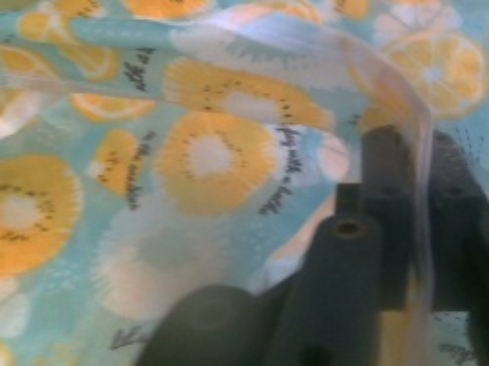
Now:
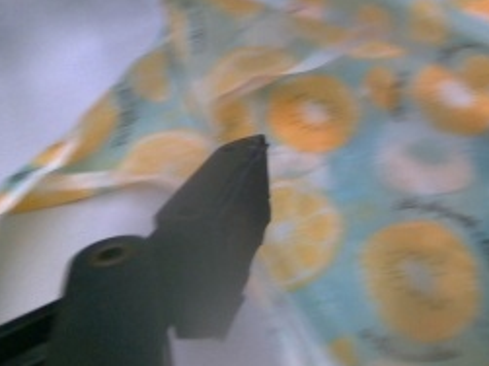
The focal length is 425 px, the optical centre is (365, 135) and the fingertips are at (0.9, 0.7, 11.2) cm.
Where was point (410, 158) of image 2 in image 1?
[139, 264]
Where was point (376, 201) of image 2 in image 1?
[80, 342]
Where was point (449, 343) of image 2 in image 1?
out of view
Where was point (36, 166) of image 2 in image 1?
out of view
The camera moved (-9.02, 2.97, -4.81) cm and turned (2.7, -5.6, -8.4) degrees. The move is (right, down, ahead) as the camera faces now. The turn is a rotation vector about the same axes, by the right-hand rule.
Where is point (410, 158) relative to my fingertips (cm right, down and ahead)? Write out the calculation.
Same point in image 1: (139, 264)
Lens distortion: small
Without the rotation = (139, 264) rotated by (-2.7, 5.6, 8.4) degrees = (170, 249)
Parallax in x = 170 - 410 = -240 px
Pixels from centre = 170 - 365 = -195 px
Depth = (focal length * move right - pixels from centre * move ahead) / parallax = (425 * (-9.02) - (-195) * (-4.81)) / (-240) = (-3833.5 - 937.95) / (-240) = -4771.45 / (-240) = 19.9 cm
Right of the camera = (x - centre x) * depth / focal length = (410 - 365) * 19.9 / 425 = 2.1 cm
Down from the camera = (y - centre y) * depth / focal length = (158 - 135) * 19.9 / 425 = 1.1 cm
From the fingertips = (right, down, depth) - fingertips = (2.1, 1.1, 19.9) - (0.9, 0.7, 11.2) = (1.2, 0.4, 8.7) cm
Would the fingertips close on that exact spot? no
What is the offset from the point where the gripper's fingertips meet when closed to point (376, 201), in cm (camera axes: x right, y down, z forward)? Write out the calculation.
Same point in image 1: (80, 342)
Lens distortion: small
Without the rotation = (80, 342) rotated by (-2.7, 5.6, 8.4) degrees = (105, 314)
Parallax in x = 105 - 376 = -271 px
Pixels from centre = 105 - 365 = -260 px
Depth = (focal length * move right - pixels from centre * move ahead) / parallax = (425 * (-9.02) - (-260) * (-4.81)) / (-271) = (-3833.5 - 1250.6) / (-271) = -5084.1 / (-271) = 18.8 cm
Right of the camera = (x - centre x) * depth / focal length = (376 - 365) * 18.8 / 425 = 0.5 cm
Down from the camera = (y - centre y) * depth / focal length = (201 - 135) * 18.8 / 425 = 2.9 cm
From the fingertips = (right, down, depth) - fingertips = (0.5, 2.9, 18.8) - (0.9, 0.7, 11.2) = (-0.4, 2.2, 7.6) cm
Would the fingertips close on that exact spot? no
